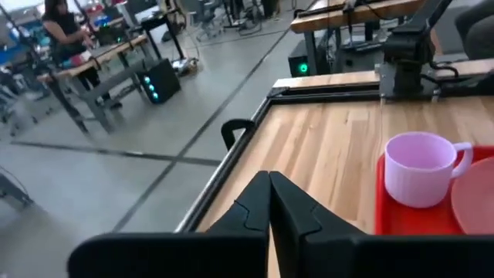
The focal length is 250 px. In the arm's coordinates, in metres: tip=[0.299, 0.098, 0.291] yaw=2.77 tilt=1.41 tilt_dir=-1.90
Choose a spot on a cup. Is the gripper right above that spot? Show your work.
Cup: at (421, 154)
Spot straight below the gripper: below the picture
Error right in the picture ≈ 0.209 m
Error up in the picture ≈ 0.234 m
Picture right, in the arm's axes = (cos(yaw), sin(yaw)) = (cos(2.77), sin(2.77)) = (-0.932, 0.363)
Picture up, in the arm's axes = (-sin(yaw), cos(yaw)) = (-0.363, -0.932)
Move = error right * picture right + error up * picture up = 0.209 * (-0.932, 0.363) + 0.234 * (-0.363, -0.932) = (-0.280, -0.142) m
New position = tip + move = (0.299, 0.098) + (-0.280, -0.142) = (0.019, -0.044) m
Length of the move = sqrt((-0.280)^2 + (-0.142)^2) = 0.314 m
Lined up (within 0.02 m)? 0.314 >= 0.02, so no
